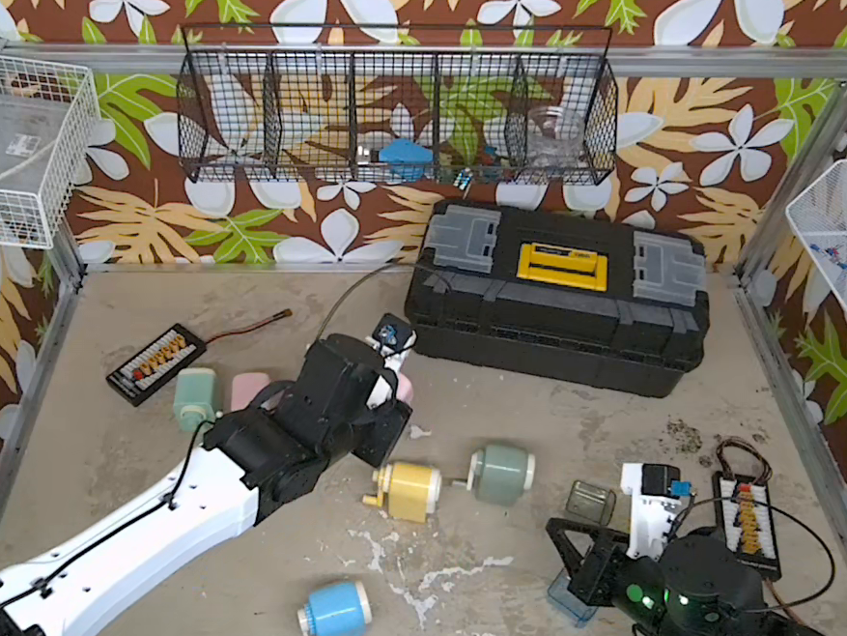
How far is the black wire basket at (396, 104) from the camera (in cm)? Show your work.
Opposite edges: (396, 181), (397, 27)
True size ≈ 20.8 cm
Apparent size = √((397 − 396)² + (181 − 27)²) = 154 px
Focal length ≈ 710 px
Distance = focal length × true size / apparent size = 710 × 20.8 / 154 = 95.9 cm
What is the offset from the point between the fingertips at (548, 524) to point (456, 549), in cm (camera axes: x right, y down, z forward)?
-7.9, 7.5, 16.2
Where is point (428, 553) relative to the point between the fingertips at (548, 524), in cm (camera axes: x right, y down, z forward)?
-11.6, 7.8, 15.5
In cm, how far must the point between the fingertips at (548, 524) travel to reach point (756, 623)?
22.3
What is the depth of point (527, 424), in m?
1.03
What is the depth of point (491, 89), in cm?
96.7
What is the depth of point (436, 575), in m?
0.89
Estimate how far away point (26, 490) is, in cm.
100.4
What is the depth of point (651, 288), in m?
0.95
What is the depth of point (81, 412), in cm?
102.8
